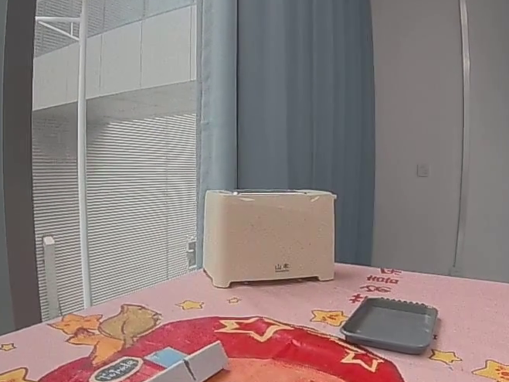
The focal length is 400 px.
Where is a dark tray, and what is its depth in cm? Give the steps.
Position in the image: (380, 323)
Edges: (349, 317), (435, 332)
Size in pixels = √((435 − 349)² + (332 − 317)²) = 87 px
Actual size ≈ 11.3 cm
Depth = focal length × actual size / size in pixels = 400 × 11.3 / 87 = 52.0 cm
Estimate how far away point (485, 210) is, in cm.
224.3
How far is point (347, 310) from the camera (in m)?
0.566
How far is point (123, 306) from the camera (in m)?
0.578
